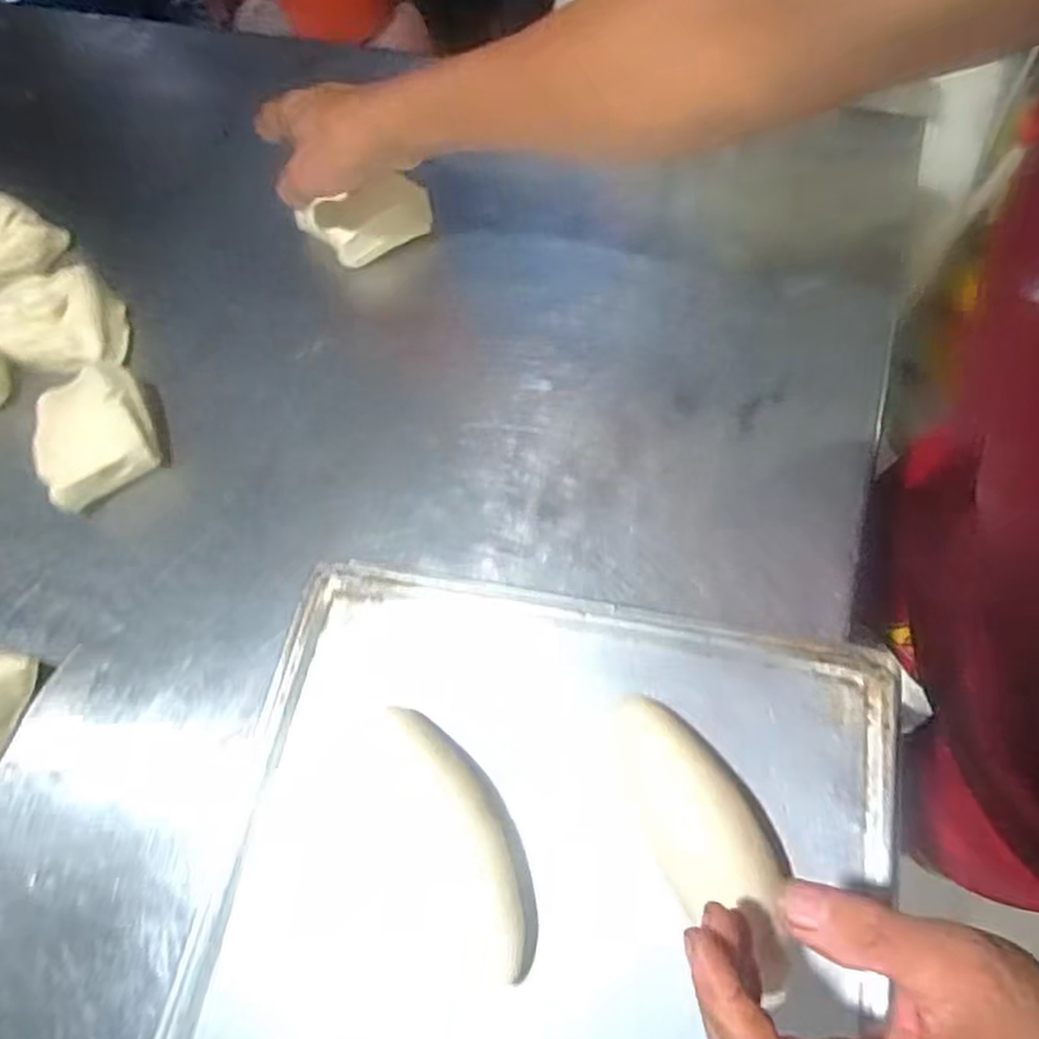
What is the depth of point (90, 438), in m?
0.489
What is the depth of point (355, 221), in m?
0.548
